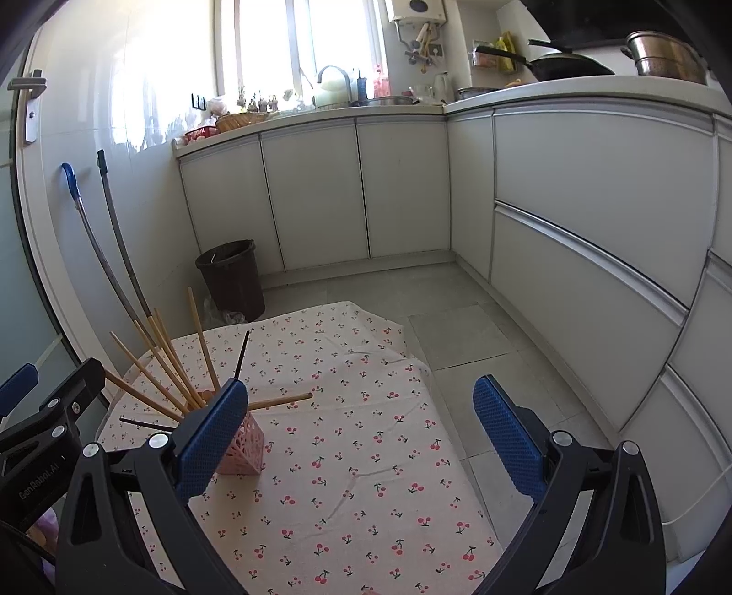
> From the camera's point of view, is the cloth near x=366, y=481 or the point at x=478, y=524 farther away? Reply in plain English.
Given the point at x=478, y=524 and the cloth near x=366, y=481, the farther one from the lens is the cloth near x=366, y=481.
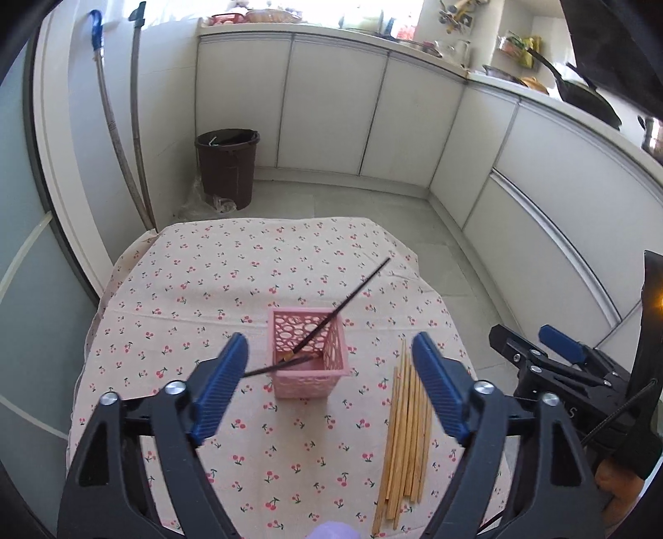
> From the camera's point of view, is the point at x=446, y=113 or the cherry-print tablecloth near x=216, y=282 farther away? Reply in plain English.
Given the cherry-print tablecloth near x=216, y=282 and the point at x=446, y=113, the farther one from the lens is the point at x=446, y=113.
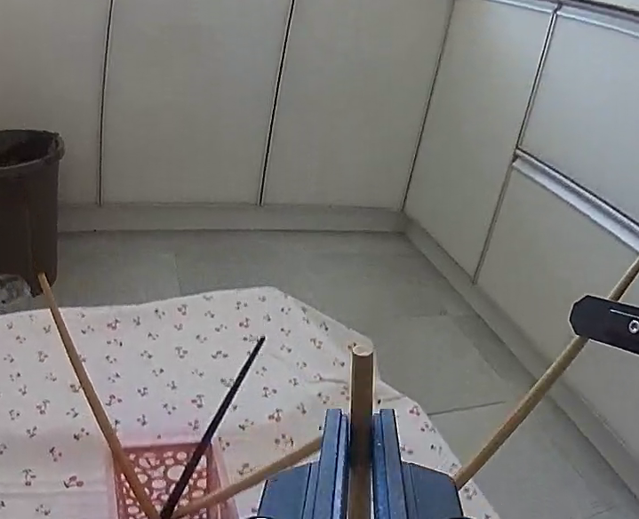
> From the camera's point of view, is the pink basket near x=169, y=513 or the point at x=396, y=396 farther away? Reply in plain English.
Given the point at x=396, y=396 and the pink basket near x=169, y=513, the farther one from the lens is the point at x=396, y=396.
